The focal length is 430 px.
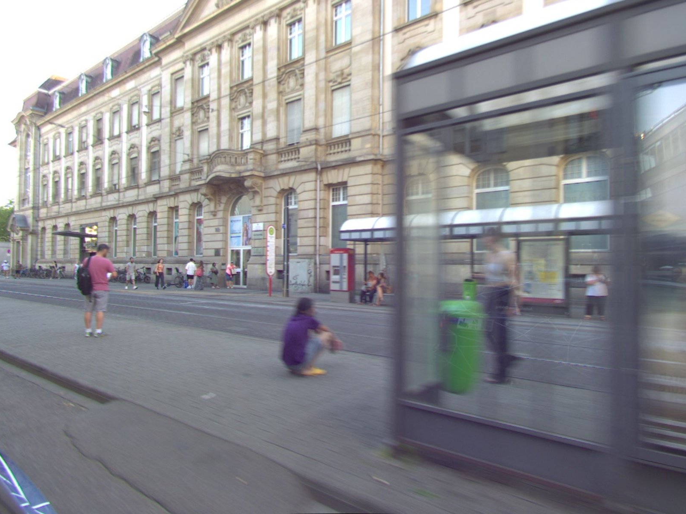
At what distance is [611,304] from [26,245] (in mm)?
60179

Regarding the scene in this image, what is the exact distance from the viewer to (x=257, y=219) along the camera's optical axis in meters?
24.4

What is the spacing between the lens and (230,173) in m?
24.2

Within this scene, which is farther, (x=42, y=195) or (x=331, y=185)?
(x=42, y=195)

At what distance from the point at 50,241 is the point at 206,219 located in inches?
1173

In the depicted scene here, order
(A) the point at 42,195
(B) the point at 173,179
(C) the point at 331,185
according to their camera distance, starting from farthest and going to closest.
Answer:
(A) the point at 42,195
(B) the point at 173,179
(C) the point at 331,185

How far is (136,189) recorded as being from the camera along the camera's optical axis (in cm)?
3506

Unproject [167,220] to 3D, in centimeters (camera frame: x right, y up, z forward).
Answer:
(-1268, 255, 3100)

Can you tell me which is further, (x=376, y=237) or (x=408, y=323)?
(x=376, y=237)

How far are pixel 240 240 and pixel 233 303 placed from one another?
32.9 feet

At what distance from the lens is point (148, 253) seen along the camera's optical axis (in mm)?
34121

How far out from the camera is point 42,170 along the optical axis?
48523mm

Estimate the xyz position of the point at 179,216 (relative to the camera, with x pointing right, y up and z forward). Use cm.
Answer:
(-1128, 269, 2946)

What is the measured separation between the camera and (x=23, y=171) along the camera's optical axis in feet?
170

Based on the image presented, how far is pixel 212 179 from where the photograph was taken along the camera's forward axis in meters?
25.0

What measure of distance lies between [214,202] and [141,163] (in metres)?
12.4

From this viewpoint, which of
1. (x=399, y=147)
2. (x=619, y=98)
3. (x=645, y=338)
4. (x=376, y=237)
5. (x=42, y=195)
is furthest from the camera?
(x=42, y=195)

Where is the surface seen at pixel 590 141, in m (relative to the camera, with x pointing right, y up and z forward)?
(2.09, 0.95, 3.61)

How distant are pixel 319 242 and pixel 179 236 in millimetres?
12529

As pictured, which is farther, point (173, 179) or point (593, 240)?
point (173, 179)

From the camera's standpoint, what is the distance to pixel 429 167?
61.9 feet

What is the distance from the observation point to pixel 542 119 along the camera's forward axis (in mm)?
2306

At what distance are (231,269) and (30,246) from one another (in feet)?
121
